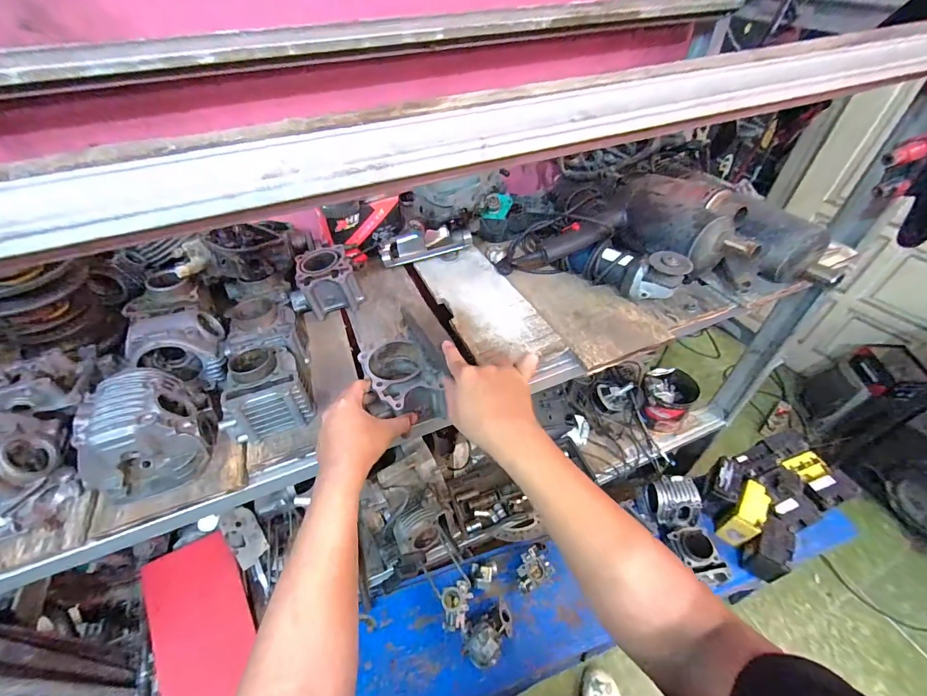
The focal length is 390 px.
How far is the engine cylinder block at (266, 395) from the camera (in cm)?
55.6
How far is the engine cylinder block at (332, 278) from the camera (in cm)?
72.4
